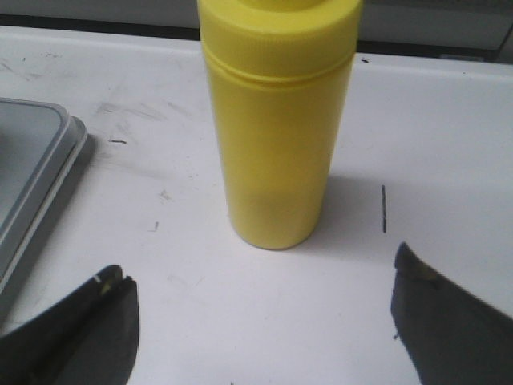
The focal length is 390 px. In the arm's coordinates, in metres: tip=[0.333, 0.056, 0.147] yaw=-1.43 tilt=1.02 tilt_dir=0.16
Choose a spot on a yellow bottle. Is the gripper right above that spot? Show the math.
Yellow bottle: pixel (278, 55)
Where the gripper would land: (272, 383)
Error right in the picture ≈ 0.008 m
Error up in the picture ≈ 0.072 m
Picture right, in the arm's axes = (cos(yaw), sin(yaw)) = (cos(-1.43), sin(-1.43)) = (0.140, -0.990)
Picture up, in the arm's axes = (-sin(yaw), cos(yaw)) = (0.990, 0.140)
Move = error right × picture right + error up × picture up = 0.008 × (0.140, -0.990) + 0.072 × (0.990, 0.140) = (0.072, 0.002) m
New position = tip + move = (0.333, 0.056) + (0.072, 0.002) = (0.405, 0.058) m
Length of the move = √(0.072² + 0.002²) = 0.072 m
Lined up (within 0.02 m)? 0.072 ≥ 0.02, so no
